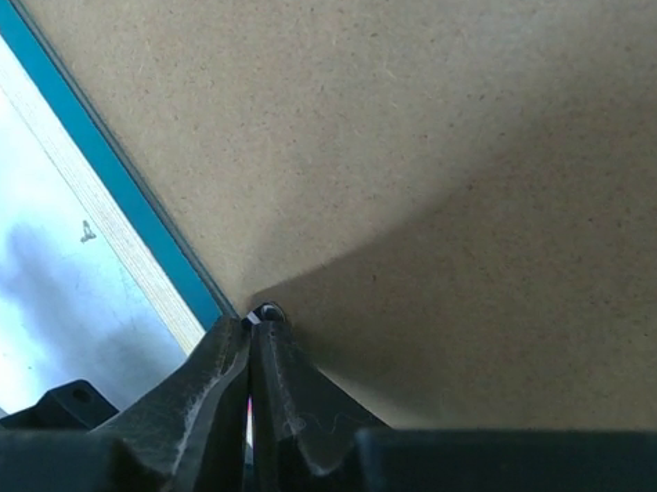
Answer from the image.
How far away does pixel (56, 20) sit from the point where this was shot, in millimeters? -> 142 millimeters
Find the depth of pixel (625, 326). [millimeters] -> 98 millimeters
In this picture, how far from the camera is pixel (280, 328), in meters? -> 0.129 meters
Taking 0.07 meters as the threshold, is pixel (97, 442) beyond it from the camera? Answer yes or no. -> no
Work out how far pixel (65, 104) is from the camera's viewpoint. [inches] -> 5.6 inches
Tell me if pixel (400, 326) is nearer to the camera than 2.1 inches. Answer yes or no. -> no
